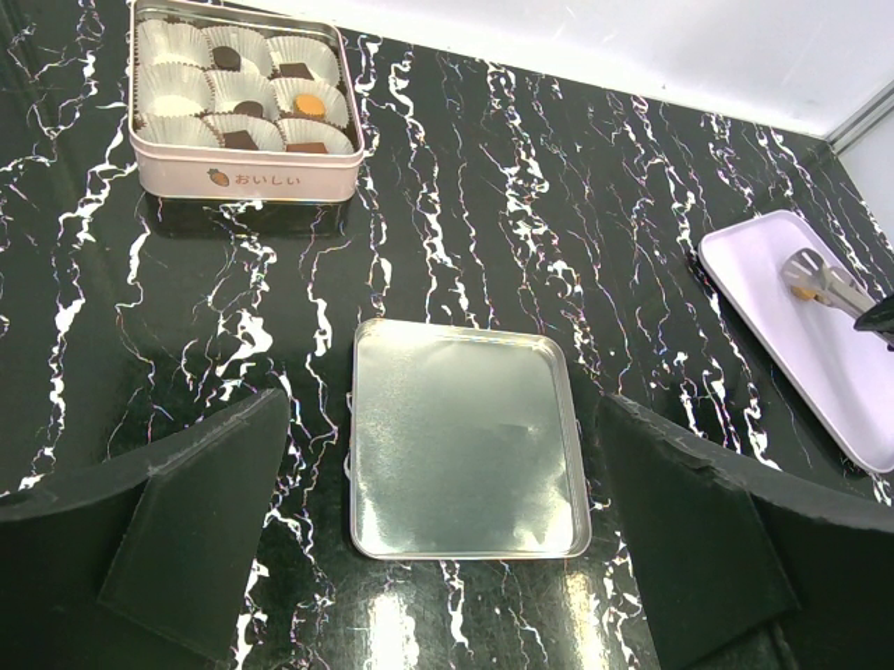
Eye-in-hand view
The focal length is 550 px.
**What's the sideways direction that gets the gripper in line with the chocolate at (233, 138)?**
left

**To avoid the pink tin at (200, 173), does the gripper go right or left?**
right

